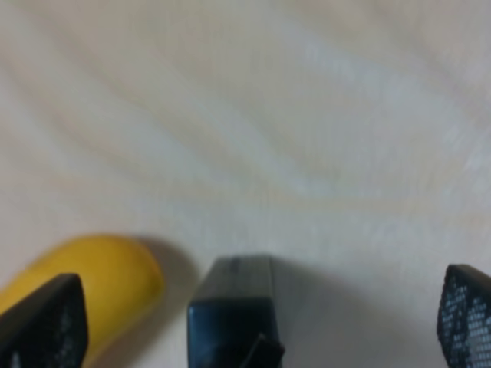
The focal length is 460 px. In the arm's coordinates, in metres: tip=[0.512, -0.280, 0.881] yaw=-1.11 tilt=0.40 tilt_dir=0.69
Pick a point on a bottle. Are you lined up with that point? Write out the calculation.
Bottle: at (232, 306)
Spot straight below the gripper: (277, 237)
Offset right in the picture ≈ -0.012 m
Offset up in the picture ≈ -0.011 m
Picture right, in the arm's axes = (cos(yaw), sin(yaw)) = (cos(-1.11), sin(-1.11)) = (0.445, -0.896)
Picture up, in the arm's axes = (-sin(yaw), cos(yaw)) = (0.896, 0.445)
Move = offset right × picture right + offset up × picture up = -0.012 × (0.445, -0.896) + (-0.011) × (0.896, 0.445) = (-0.015, 0.006) m
Goal = tip + move = (0.512, -0.280) + (-0.015, 0.006) = (0.497, -0.274) m
Distance to move = √((-0.015)² + 0.006²) = 0.016 m
Lined up (within 0.02 m)? 0.016 < 0.02, so yes
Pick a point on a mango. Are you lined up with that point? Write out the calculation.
Mango: at (100, 284)
Spot straight below the gripper: (277, 237)
Offset right in the picture ≈ -0.090 m
Offset up in the picture ≈ -0.019 m
Picture right, in the arm's axes = (cos(yaw), sin(yaw)) = (cos(-1.11), sin(-1.11)) = (0.445, -0.896)
Picture up, in the arm's axes = (-sin(yaw), cos(yaw)) = (0.896, 0.445)
Move = offset right × picture right + offset up × picture up = -0.090 × (0.445, -0.896) + (-0.019) × (0.896, 0.445) = (-0.057, 0.072) m
Goal = tip + move = (0.512, -0.280) + (-0.057, 0.072) = (0.455, -0.208) m
Distance to move = √((-0.057)² + 0.072²) = 0.092 m
Lined up (within 0.02 m)? 0.092 ≥ 0.02, so no
